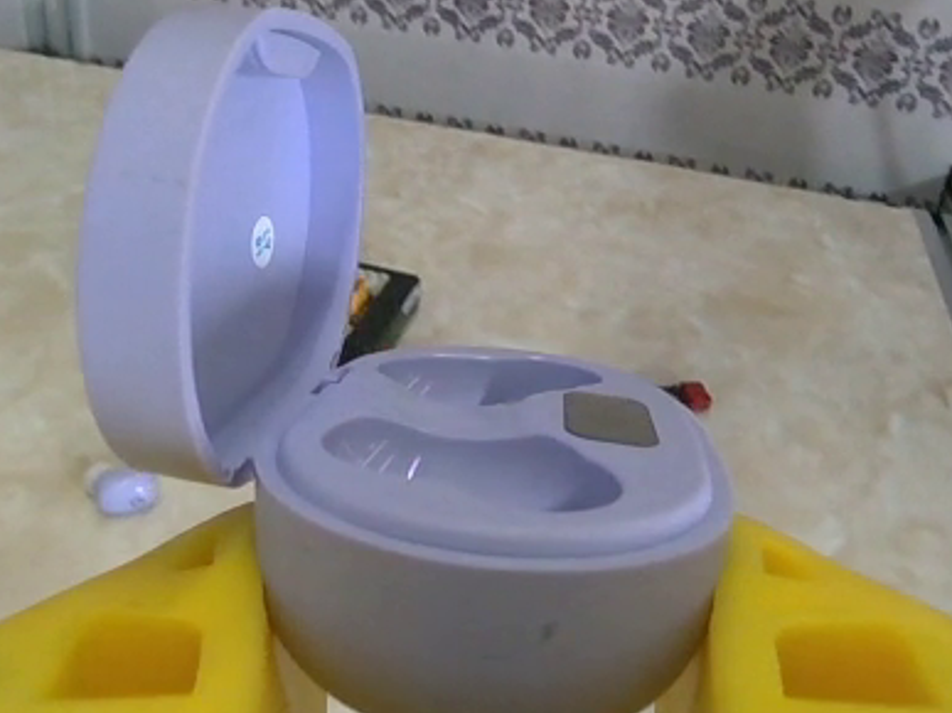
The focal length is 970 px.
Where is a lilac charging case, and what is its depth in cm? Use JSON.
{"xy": [493, 529], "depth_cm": 6.5}
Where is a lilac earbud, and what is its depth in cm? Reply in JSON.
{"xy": [121, 492], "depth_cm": 34.1}
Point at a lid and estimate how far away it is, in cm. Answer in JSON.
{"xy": [220, 210], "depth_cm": 9.0}
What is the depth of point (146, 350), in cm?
6.7
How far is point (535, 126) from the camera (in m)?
0.770
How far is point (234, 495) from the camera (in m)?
0.359
